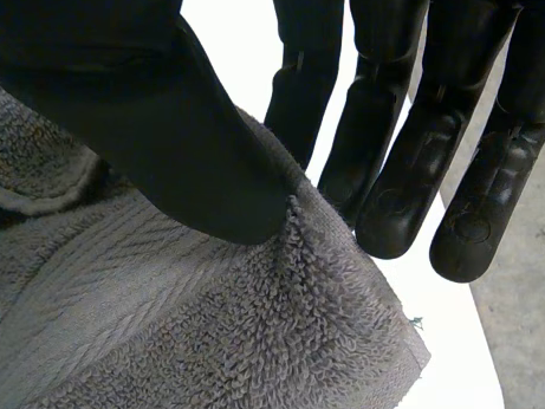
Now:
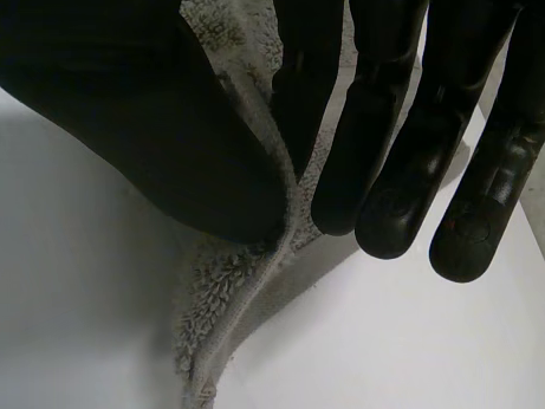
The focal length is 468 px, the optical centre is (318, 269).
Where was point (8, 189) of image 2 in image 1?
out of view
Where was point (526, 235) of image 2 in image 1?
[459, 289]
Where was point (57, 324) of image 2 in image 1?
out of view
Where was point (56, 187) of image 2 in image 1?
out of view
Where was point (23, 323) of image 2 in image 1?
out of view
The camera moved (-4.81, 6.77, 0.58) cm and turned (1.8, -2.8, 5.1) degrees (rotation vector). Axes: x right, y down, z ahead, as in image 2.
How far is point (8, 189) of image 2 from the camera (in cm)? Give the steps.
Same point in image 1: out of view, so can't triangulate
Depth by eye ≈ 12.7 cm
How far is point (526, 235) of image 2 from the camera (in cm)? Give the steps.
Same point in image 1: (459, 289)
Lens distortion: small
Corrected for the turn = (459, 289) rotated by (-1.8, 2.8, -5.1) degrees = (486, 290)
Parallax in y = 290 − 235 = 55 px
Pixels from centre = 290 − 269 = 21 px
Depth = (focal length × move down − pixels from centre × move ahead) ÷ parallax = (468 × 6.77 − 21 × 0.58) ÷ 55 = (3168.36 − 12.18) ÷ 55 = 3156.18 ÷ 55 = 57.4 cm
